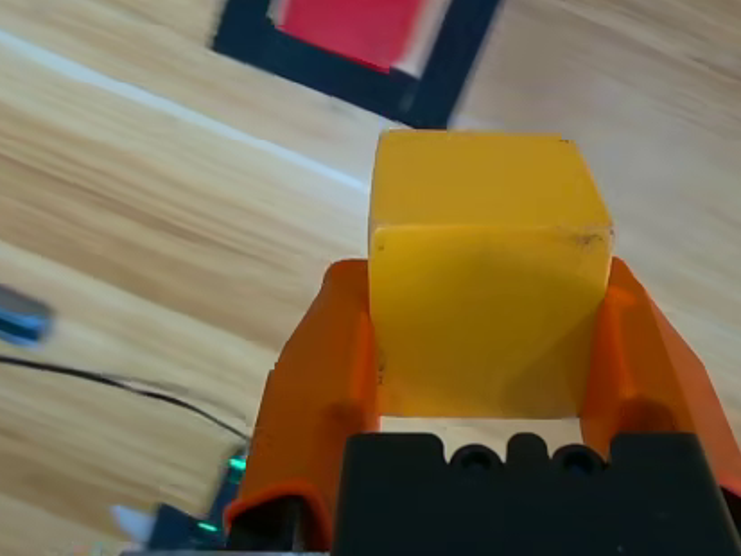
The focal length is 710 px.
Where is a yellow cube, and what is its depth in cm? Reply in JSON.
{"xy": [492, 235], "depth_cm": 11.6}
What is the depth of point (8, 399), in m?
0.34
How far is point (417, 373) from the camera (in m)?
0.13
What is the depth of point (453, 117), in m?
0.28
